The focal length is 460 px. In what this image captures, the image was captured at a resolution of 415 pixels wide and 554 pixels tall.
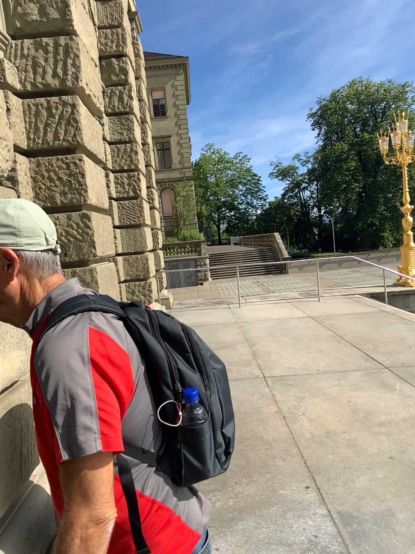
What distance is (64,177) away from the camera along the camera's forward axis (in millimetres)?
4195

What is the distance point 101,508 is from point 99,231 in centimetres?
364

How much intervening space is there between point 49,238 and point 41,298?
133 mm

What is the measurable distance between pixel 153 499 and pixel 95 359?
1.05ft

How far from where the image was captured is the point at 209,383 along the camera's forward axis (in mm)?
987

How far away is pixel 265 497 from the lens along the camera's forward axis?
2.81m

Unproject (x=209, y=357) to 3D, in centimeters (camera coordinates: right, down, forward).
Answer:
(1, 19, 102)

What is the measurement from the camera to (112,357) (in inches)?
34.3

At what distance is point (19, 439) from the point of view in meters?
2.09

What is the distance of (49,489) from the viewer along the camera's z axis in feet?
3.02

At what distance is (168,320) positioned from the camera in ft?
3.22

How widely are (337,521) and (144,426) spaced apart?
208 cm

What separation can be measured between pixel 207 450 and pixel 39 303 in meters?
0.48

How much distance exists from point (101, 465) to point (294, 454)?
276cm

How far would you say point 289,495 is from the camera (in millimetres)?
2801

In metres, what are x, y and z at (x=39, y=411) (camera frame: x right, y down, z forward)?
(-0.35, 0.29, 0.96)

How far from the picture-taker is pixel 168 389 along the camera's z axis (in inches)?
37.8

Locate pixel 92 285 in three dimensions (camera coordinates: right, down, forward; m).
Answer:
(-1.04, 0.13, 4.19)
